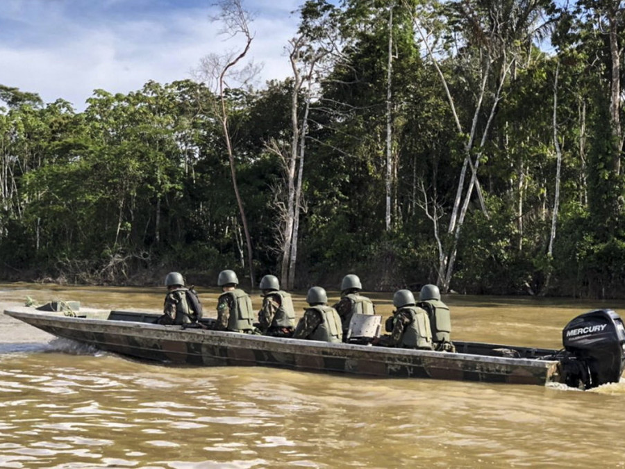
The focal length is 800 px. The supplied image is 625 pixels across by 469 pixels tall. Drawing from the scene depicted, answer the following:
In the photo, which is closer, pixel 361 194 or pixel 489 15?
pixel 489 15

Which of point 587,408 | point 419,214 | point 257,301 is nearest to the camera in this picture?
point 587,408

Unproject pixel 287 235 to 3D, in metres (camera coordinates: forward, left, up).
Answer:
(33.34, 1.05, -0.06)

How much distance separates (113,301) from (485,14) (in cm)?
1692

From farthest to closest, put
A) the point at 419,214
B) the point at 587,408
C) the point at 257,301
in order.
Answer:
1. the point at 419,214
2. the point at 257,301
3. the point at 587,408

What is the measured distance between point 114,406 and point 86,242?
111 feet

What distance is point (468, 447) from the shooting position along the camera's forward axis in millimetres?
6673

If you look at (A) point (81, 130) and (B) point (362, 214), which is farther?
(A) point (81, 130)

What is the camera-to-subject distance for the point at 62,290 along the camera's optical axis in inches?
1287

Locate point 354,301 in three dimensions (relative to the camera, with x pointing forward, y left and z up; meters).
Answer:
(11.37, -0.59, -0.95)

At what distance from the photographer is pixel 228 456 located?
6263 millimetres

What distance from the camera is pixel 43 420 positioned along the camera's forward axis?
24.6 ft

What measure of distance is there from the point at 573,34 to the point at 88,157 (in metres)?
22.9

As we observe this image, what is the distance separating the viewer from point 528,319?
63.1 feet

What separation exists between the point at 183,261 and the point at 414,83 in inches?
544

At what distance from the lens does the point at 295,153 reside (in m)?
33.6

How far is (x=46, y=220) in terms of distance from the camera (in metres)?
42.1

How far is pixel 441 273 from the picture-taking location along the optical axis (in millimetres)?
29886

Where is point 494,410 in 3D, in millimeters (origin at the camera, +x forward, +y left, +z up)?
(8256, -1871, -1810)

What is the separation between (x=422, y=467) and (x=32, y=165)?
1746 inches

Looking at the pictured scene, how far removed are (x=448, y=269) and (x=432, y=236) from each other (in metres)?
2.79

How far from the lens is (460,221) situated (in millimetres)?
30512

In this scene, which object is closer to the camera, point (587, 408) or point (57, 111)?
point (587, 408)
